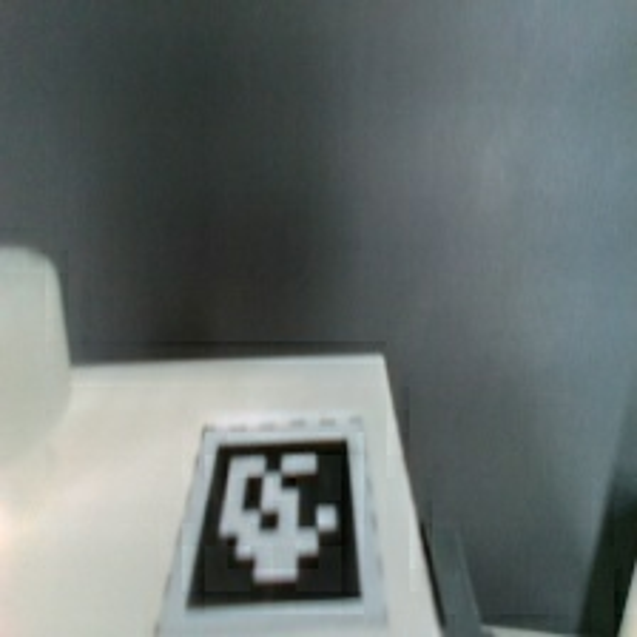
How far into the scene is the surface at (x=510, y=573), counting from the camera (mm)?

It's about 170 millimetres away.

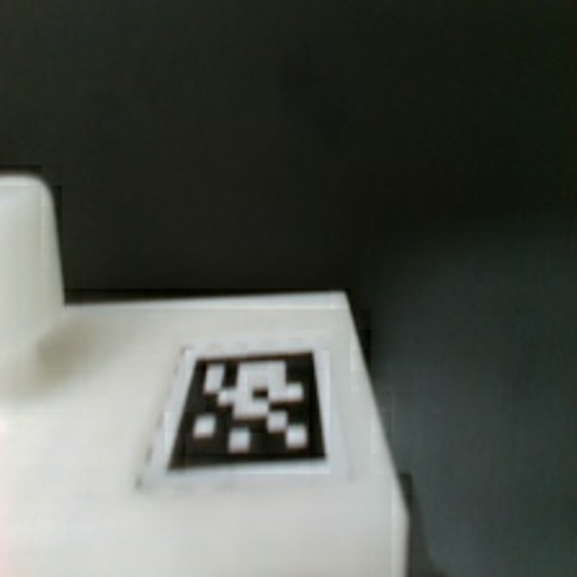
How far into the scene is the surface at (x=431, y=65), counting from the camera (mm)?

It's about 84 millimetres away.

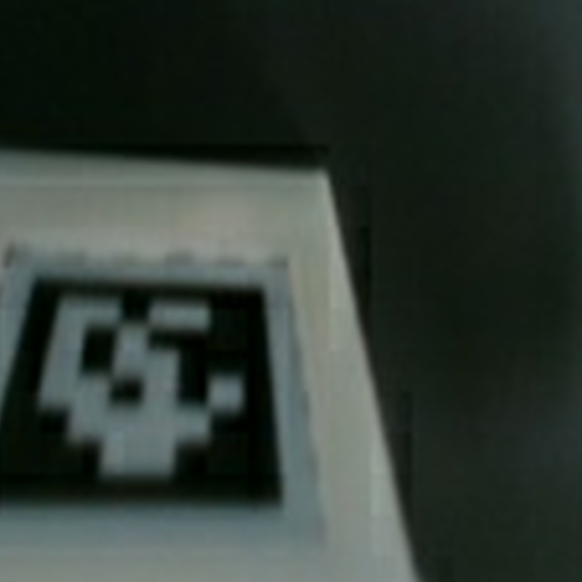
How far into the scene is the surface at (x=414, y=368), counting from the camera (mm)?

It's about 98 millimetres away.

